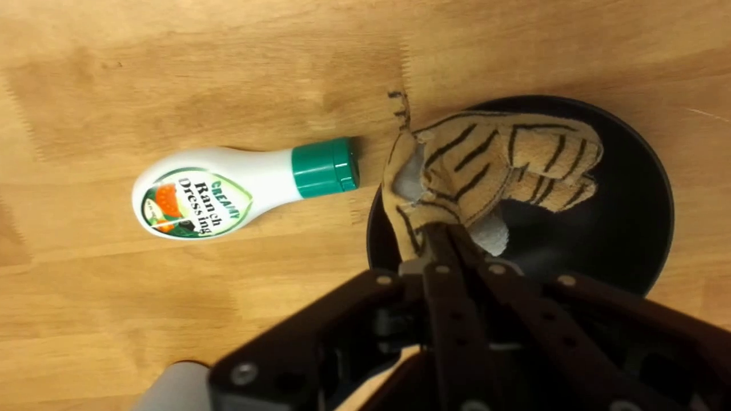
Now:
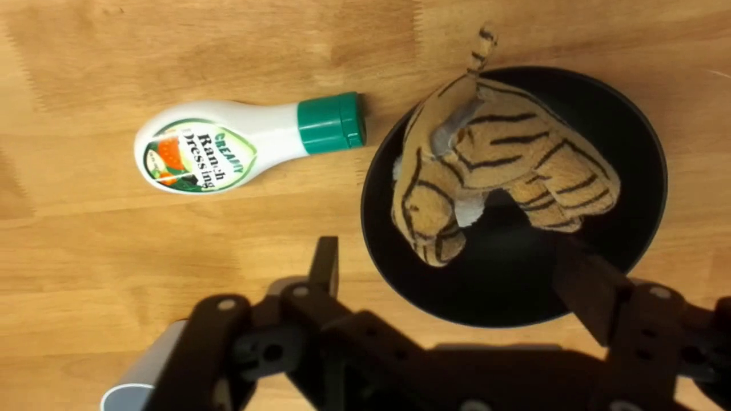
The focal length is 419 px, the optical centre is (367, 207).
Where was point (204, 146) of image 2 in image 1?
[201, 194]
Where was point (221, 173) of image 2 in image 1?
[218, 219]
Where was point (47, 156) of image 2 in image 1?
[46, 204]
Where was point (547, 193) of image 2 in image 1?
moved
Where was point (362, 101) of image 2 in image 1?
[355, 144]
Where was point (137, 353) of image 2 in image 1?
[134, 396]
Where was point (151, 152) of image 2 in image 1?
[148, 200]
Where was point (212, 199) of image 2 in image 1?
[209, 242]
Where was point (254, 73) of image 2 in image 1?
[249, 120]
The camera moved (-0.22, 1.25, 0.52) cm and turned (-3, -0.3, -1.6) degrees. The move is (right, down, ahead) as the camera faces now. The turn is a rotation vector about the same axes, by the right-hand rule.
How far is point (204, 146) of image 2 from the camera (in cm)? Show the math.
Same point in image 1: (201, 194)
Lens distortion: small
Corrected for the turn = (201, 194) rotated by (3, 0.3, 1.6) degrees = (204, 167)
Shift in y = 167 - 146 = 21 px
Pixels from centre = 167 - 207 = -40 px
Depth = (focal length × move down - pixels from centre × move ahead) / shift = (419 × 1.25 - (-40) × 0.52) / 21 = (523.75 - (-20.8)) / 21 = 544.55 / 21 = 25.9 cm
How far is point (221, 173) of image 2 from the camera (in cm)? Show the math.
Same point in image 1: (218, 219)
Lens distortion: small
Corrected for the turn = (218, 219) rotated by (3, 0.3, 1.6) degrees = (220, 193)
Shift in y = 193 - 173 = 20 px
Pixels from centre = 193 - 207 = -14 px
Depth = (focal length × move down - pixels from centre × move ahead) / shift = (419 × 1.25 - (-14) × 0.52) / 20 = (523.75 - (-7.28)) / 20 = 531.03 / 20 = 26.6 cm
